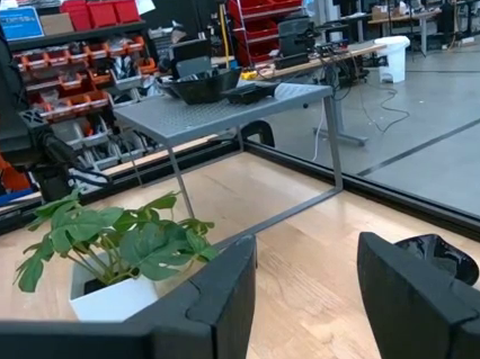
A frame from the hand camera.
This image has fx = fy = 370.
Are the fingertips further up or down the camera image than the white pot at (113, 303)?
up
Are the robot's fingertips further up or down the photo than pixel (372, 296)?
up
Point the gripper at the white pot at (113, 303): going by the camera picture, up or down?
down
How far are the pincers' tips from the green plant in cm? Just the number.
22.2
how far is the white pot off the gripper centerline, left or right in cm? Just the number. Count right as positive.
-15.0
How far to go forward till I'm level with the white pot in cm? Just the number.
17.1
